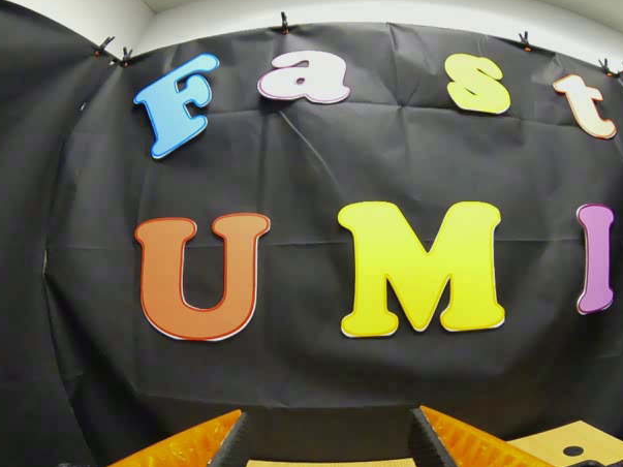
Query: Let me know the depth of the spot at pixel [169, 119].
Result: It's about 0.81 metres away.
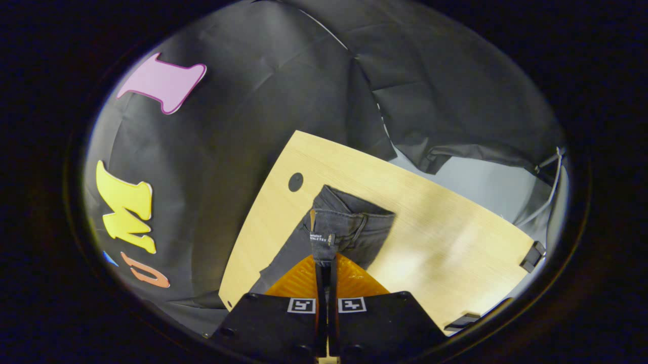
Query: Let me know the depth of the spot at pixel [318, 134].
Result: It's about 0.55 metres away.
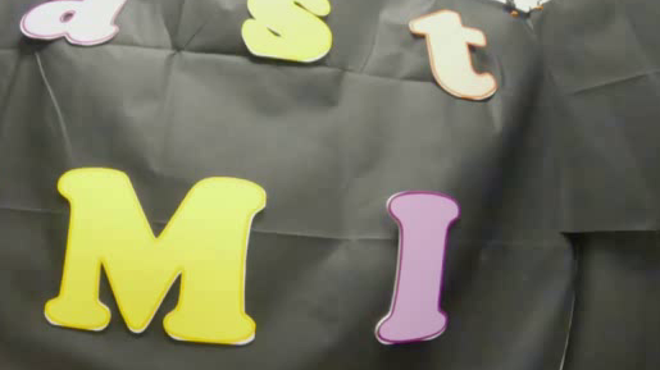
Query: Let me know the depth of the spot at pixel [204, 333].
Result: It's about 0.56 metres away.
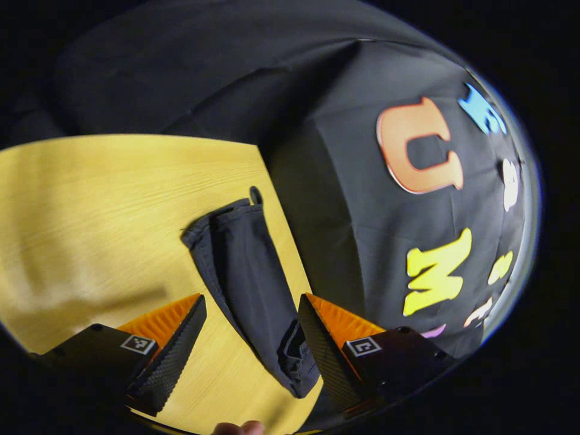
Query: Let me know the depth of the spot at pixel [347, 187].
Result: It's about 0.50 metres away.
